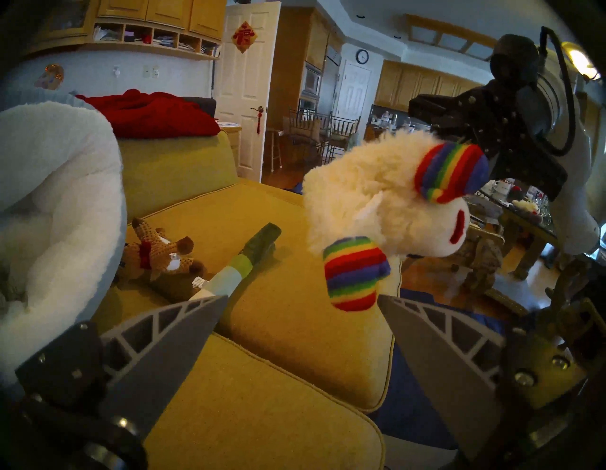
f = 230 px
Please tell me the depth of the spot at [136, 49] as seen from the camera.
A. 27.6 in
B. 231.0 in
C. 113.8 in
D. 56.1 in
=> D.
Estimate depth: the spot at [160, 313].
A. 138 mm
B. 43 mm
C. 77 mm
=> C.
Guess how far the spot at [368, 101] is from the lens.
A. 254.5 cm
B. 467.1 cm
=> B.
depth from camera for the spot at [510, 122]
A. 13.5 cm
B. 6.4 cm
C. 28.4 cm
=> A.
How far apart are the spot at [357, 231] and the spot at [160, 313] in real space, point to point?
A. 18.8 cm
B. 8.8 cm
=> B.
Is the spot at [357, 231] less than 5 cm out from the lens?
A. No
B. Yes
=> A.
